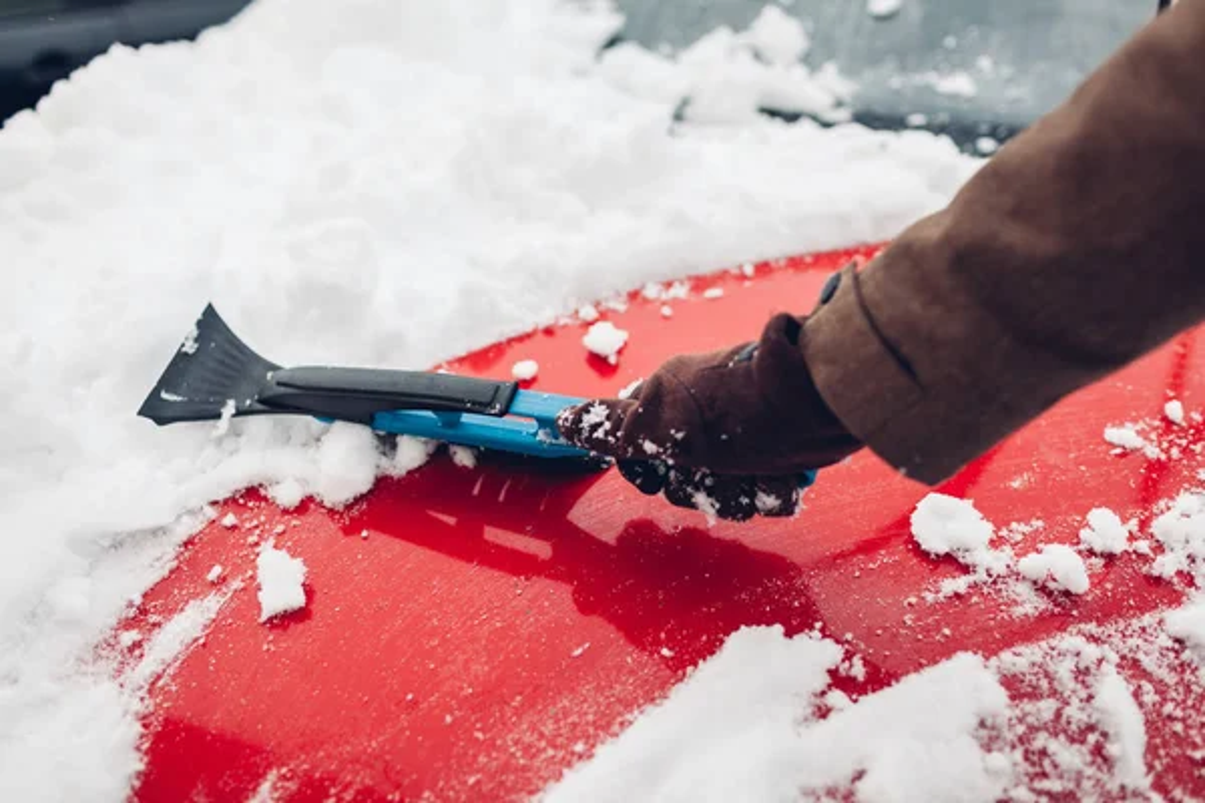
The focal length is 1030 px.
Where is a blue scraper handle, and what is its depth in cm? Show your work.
Location: (501, 430)
Opposite edges: (376, 414), (814, 470)
Apparent size = √((814 - 376)² + (470 - 414)²) = 442 px
Real size ≈ 24.4 cm
Depth = focal length × real size / apparent size = 1030 × 24.4 / 442 = 56.9 cm
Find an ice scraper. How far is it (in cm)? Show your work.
Location: (356, 396)
Opposite edges: (163, 372), (814, 474)
Apparent size = √((814 - 163)² + (474 - 372)²) = 659 px
Real size ≈ 37.0 cm
Depth = focal length × real size / apparent size = 1030 × 37.0 / 659 = 57.8 cm
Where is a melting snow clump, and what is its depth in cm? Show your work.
Location: (950, 528)
Opposite edges: (914, 510), (987, 545)
Apparent size = √((987 - 914)² + (545 - 510)²) = 81 px
Real size ≈ 4.2 cm
Depth = focal length × real size / apparent size = 1030 × 4.2 / 81 = 53.4 cm
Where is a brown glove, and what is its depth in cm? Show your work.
Location: (719, 428)
Opposite edges: (563, 436), (836, 420)
Apparent size = √((836 - 563)² + (436 - 420)²) = 273 px
Real size ≈ 13.0 cm
Depth = focal length × real size / apparent size = 1030 × 13.0 / 273 = 49.0 cm
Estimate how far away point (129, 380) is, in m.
0.630
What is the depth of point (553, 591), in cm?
53.9
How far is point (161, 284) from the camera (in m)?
0.675
